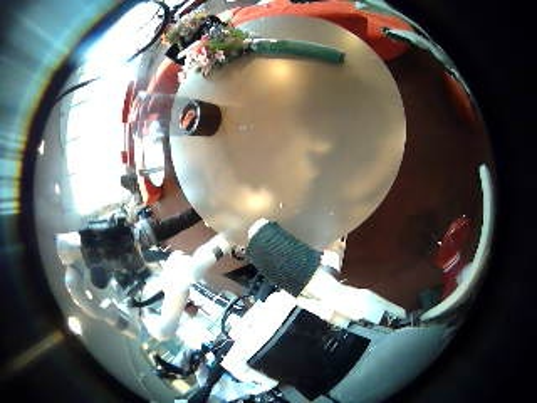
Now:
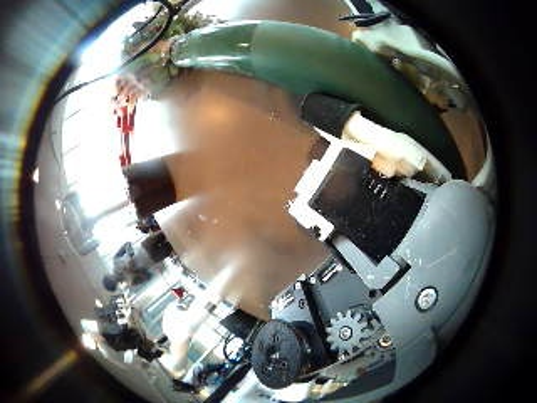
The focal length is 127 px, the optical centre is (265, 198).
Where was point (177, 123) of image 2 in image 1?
[237, 83]
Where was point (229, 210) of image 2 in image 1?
[265, 115]
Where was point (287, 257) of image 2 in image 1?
[295, 130]
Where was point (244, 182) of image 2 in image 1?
[276, 99]
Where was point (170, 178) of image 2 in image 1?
[221, 114]
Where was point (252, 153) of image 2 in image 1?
[280, 89]
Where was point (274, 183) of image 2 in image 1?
[288, 97]
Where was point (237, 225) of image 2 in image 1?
[269, 122]
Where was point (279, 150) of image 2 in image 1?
[290, 87]
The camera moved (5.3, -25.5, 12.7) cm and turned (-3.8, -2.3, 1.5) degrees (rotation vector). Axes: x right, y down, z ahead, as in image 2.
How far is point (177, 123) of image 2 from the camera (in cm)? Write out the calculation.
Same point in image 1: (237, 83)
Lens distortion: too large to triangulate
Depth: about 15.4 cm
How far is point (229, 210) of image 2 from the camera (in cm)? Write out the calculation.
Same point in image 1: (265, 115)
Lens distortion: too large to triangulate
Depth: about 16.0 cm
